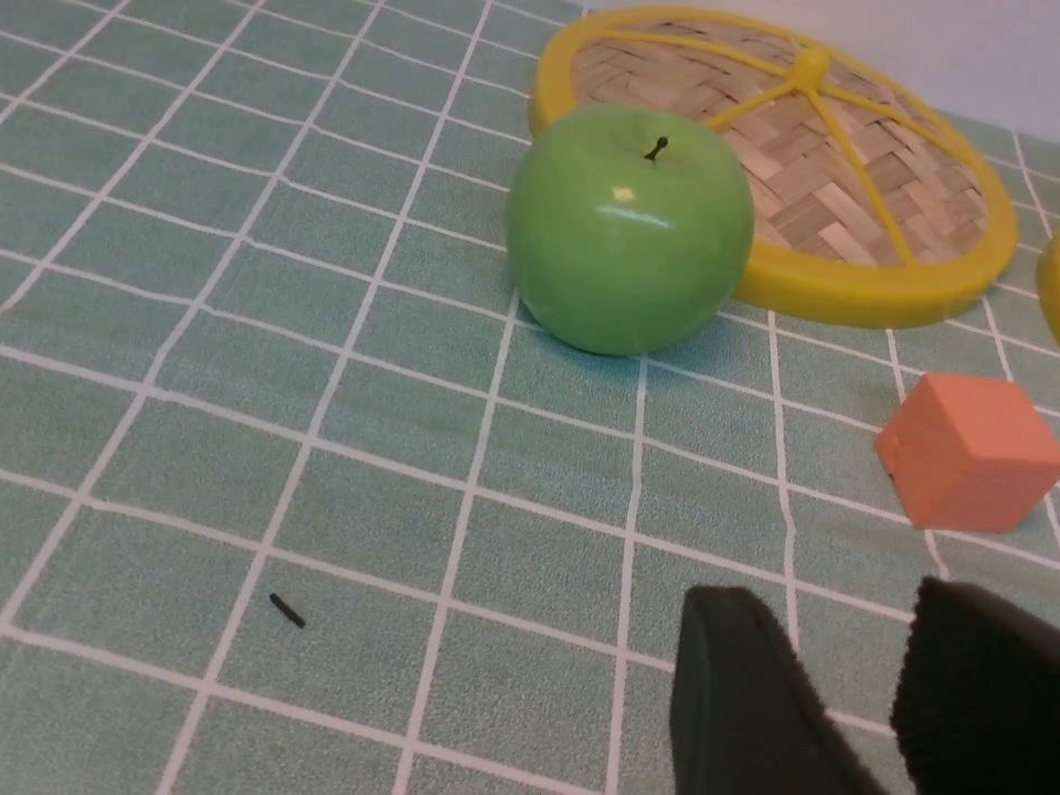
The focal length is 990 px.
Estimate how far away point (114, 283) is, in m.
0.310
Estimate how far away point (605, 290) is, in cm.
29.9
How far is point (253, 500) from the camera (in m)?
0.266
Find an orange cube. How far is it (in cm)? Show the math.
Position in the image: (973, 459)
Edges: (918, 382), (1014, 525)
Size in pixels = √((1014 − 918)² + (525 − 382)²) = 172 px
Actual size ≈ 5.5 cm
Depth = focal length × actual size ÷ size in pixels = 990 × 5.5 ÷ 172 = 31.7 cm
